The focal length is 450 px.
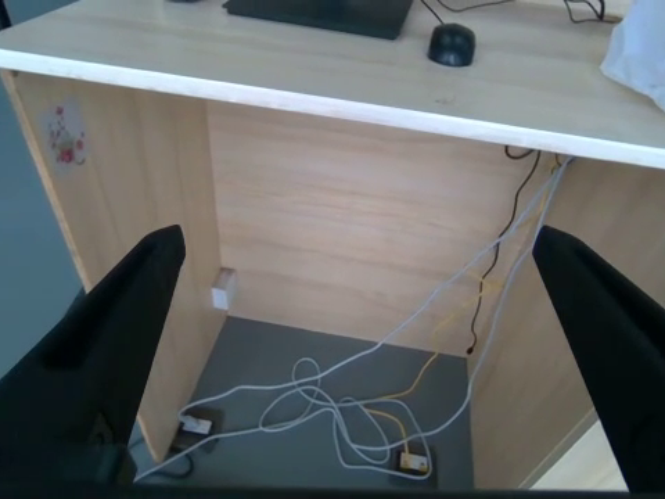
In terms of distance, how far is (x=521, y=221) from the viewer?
995 millimetres

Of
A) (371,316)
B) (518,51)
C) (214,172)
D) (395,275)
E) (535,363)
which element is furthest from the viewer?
(371,316)

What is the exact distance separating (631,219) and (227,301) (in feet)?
3.081

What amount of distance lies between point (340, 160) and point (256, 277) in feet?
1.464

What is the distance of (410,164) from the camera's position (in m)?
0.987

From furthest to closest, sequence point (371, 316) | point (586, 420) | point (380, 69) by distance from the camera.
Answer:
point (371, 316), point (586, 420), point (380, 69)

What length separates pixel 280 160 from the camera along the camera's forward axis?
1.025 metres

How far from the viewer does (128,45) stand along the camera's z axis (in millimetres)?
480

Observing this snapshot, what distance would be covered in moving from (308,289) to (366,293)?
16.2 cm

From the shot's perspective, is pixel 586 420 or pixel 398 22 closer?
pixel 398 22

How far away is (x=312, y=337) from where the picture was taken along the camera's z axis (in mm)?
1358

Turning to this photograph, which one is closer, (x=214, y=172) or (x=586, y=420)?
(x=586, y=420)

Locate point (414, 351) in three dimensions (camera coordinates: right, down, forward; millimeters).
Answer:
(246, 298, 1339)

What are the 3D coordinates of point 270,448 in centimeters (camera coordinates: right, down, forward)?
(-15.0, 49.8, 114.2)

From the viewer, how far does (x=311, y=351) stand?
1.326 meters

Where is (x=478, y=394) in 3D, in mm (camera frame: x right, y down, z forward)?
(382, 374, 1181)

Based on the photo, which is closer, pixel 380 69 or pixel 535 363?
pixel 380 69

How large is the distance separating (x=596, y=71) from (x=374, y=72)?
0.274 meters

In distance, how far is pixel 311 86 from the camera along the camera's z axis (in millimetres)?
434

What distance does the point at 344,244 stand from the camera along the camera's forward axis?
1.153 metres

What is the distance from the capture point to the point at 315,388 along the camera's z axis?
1.251 metres

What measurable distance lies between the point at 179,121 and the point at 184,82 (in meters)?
0.458

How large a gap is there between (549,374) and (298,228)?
2.082 feet
